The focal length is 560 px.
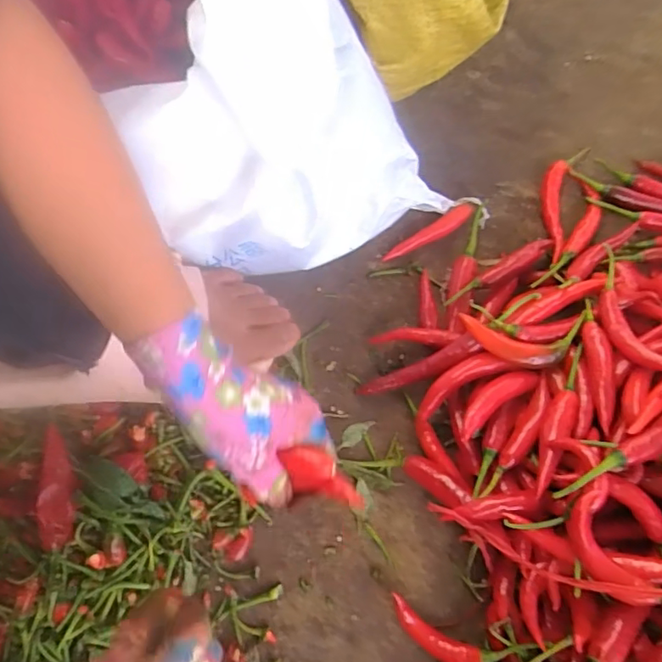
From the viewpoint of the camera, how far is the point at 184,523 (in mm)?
440

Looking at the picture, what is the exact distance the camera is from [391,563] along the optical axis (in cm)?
45.2

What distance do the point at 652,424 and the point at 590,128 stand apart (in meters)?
0.332

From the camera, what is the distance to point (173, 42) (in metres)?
0.435

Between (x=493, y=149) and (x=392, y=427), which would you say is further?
(x=493, y=149)

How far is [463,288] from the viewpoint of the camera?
48.8cm

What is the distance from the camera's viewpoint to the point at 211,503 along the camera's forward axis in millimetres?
450

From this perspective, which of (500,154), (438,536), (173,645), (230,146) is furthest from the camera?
(500,154)

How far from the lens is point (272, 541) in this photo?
0.453m

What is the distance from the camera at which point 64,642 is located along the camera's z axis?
1.350 feet

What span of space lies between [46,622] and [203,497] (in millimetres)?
141

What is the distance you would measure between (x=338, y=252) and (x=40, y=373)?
0.854 feet

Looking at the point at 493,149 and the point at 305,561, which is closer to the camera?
the point at 305,561

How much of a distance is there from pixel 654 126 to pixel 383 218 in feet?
1.018

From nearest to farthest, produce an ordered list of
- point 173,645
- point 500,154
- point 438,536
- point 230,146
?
1. point 173,645
2. point 230,146
3. point 438,536
4. point 500,154

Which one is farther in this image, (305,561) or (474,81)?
(474,81)

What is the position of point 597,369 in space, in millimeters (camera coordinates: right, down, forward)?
(199, 29, 418)

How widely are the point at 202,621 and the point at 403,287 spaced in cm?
32.3

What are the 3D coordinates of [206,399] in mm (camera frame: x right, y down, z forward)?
(-66, 36, 296)

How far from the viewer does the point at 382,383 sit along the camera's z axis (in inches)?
18.77

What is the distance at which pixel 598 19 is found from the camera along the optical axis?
0.592 meters

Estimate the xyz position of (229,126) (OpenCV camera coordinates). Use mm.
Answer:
(-57, -115, 313)

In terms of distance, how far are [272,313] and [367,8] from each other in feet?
0.805
